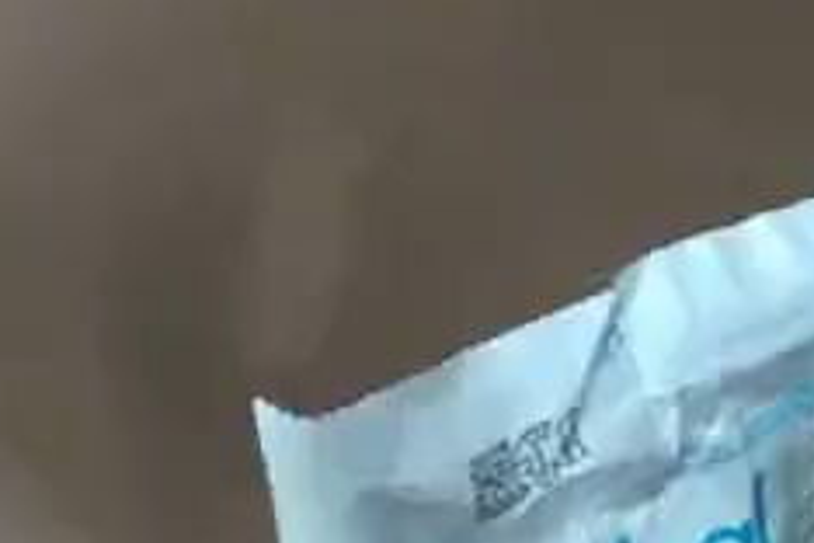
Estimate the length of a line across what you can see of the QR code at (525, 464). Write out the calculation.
Physical size ≈ 1.2 cm
Edge pixels: (475, 492), (579, 436)
Apparent size = √((579 - 475)² + (492 - 436)²) = 118 px
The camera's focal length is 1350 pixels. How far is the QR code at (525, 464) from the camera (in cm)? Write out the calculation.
Depth = focal length × physical size / apparent size = 1350 × 1.2 / 118 = 13.7 cm
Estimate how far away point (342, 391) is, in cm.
16.1
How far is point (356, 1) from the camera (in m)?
0.142
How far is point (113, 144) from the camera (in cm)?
13.5
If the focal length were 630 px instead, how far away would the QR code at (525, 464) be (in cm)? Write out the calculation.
Depth = focal length × physical size / apparent size = 630 × 1.2 / 118 = 6.4 cm
